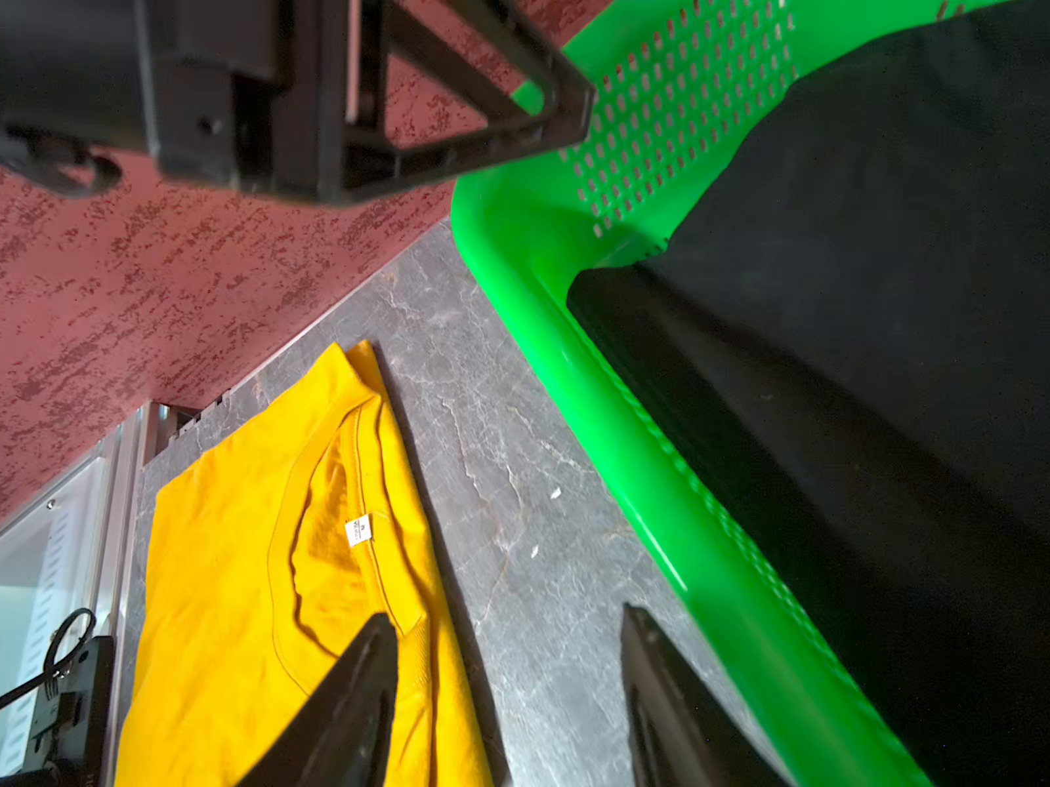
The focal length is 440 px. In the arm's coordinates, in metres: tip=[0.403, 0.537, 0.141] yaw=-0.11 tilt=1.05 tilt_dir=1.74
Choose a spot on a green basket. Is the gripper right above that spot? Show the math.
Green basket: at (690, 72)
Going straight down, the gripper lands at: (612, 650)
Offset right in the picture ≈ 0.079 m
Offset up in the picture ≈ 0.235 m
Picture right, in the arm's axes = (cos(yaw), sin(yaw)) = (cos(-0.11), sin(-0.11)) = (0.994, -0.110)
Picture up, in the arm's axes = (-sin(yaw), cos(yaw)) = (0.110, 0.994)
Move = offset right × picture right + offset up × picture up = 0.079 × (0.994, -0.110) + 0.235 × (0.110, 0.994) = (0.104, 0.225) m
Goal = tip + move = (0.403, 0.537) + (0.104, 0.225) = (0.507, 0.762) m
Length of the move = √(0.104² + 0.225²) = 0.248 m
Lined up (within 0.02 m)? 0.248 ≥ 0.02, so no
